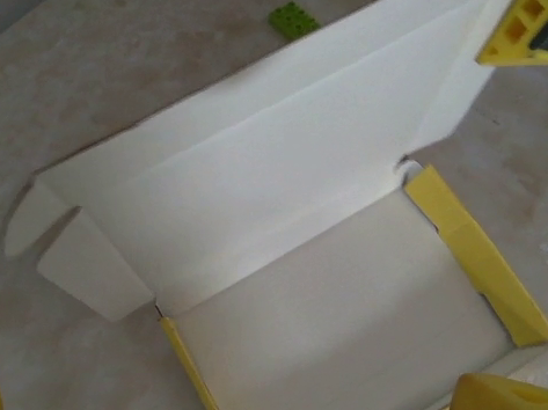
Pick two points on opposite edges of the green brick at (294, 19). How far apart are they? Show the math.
True size: about 3.4 cm
Edges: (280, 34), (304, 11)
Size in pixels = sqrt((304 - 280)^2 + (34 - 11)^2) = 33 px
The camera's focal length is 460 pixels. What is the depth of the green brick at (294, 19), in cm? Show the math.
Depth = focal length * true size / size in pixels = 460 * 3.4 / 33 = 47.4 cm
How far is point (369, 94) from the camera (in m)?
0.208
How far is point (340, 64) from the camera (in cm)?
17.7
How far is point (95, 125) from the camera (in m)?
0.424
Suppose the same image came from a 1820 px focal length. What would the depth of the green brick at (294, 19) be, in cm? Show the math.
Depth = focal length * true size / size in pixels = 1820 * 3.4 / 33 = 187.5 cm
